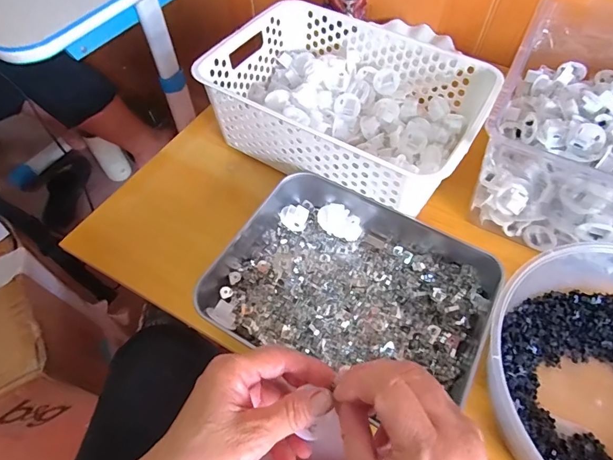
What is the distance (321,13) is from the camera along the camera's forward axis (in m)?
0.525

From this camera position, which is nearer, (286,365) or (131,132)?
(286,365)

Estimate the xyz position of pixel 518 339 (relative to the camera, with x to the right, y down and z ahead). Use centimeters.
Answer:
(20.0, 10.3, 37.1)

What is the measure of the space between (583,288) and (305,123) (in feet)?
1.151

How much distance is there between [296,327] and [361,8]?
53.2 centimetres

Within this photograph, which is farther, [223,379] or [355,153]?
[355,153]

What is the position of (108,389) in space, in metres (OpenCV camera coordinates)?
(-0.208, 0.168, 0.422)

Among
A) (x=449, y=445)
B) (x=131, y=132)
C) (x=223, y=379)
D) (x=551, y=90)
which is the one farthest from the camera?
(x=131, y=132)

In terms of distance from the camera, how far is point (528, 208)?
0.416 metres

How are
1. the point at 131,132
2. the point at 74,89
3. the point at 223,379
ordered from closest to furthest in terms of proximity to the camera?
the point at 223,379 → the point at 74,89 → the point at 131,132

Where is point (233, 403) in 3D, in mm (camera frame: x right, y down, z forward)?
(-44, 103, 238)

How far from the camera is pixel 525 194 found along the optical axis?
0.410 m

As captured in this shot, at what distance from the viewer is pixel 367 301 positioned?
0.410 meters

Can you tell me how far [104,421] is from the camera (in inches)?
16.25

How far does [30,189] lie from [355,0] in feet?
3.500

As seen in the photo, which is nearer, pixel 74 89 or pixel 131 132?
pixel 74 89

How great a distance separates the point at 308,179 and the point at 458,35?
41.2 centimetres

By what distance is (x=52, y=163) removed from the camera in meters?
1.210

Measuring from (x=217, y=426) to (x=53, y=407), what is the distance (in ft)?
1.315

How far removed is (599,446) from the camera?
336 mm

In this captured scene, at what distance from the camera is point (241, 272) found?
0.418m

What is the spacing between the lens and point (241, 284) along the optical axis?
412 mm

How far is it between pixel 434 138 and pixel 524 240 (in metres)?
0.160
